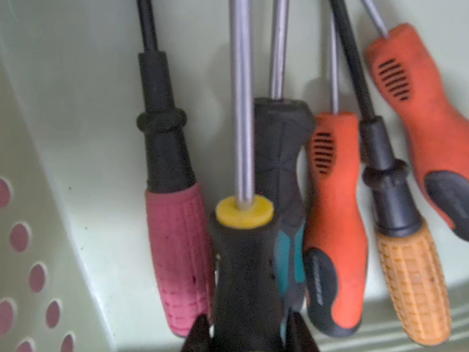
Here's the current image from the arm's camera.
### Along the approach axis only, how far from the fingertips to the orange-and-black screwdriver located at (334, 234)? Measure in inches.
approx. 0.9 in

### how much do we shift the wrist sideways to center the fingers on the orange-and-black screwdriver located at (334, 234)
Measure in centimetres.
right 3.1 cm

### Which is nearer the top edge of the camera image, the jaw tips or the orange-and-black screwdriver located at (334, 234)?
the orange-and-black screwdriver located at (334, 234)

